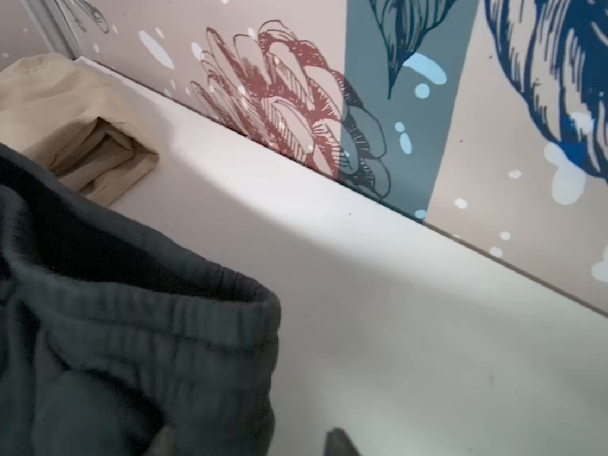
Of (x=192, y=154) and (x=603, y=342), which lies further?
(x=192, y=154)

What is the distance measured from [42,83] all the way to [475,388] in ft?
1.874

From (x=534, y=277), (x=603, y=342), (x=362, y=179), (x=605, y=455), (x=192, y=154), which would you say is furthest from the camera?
(x=192, y=154)

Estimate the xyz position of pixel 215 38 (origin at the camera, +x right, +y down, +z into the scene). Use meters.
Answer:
(-0.091, -0.178, 0.363)

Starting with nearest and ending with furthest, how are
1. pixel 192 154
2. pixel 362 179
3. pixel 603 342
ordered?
pixel 603 342, pixel 362 179, pixel 192 154

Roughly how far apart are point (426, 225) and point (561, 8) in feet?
0.531

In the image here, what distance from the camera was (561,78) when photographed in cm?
21.5

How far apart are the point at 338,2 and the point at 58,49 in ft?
1.824

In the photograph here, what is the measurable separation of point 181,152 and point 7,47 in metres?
0.419

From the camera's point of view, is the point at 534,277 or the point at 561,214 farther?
the point at 534,277

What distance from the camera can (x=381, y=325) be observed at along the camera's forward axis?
0.259 metres

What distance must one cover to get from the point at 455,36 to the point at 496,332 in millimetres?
172

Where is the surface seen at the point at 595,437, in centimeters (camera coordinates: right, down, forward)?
(15.2, 10.5, 21.6)

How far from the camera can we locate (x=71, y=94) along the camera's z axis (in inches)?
16.47

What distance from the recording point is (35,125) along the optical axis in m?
0.367

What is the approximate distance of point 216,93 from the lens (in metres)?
0.414

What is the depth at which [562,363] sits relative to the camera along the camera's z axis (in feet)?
0.785

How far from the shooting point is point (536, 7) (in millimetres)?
203

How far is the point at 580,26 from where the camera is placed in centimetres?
19.8

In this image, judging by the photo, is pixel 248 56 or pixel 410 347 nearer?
pixel 410 347

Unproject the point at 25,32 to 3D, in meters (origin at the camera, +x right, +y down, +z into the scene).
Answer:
(-0.457, -0.300, 0.543)

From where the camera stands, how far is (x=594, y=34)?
0.645 ft

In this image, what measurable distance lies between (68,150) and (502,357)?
1.332ft
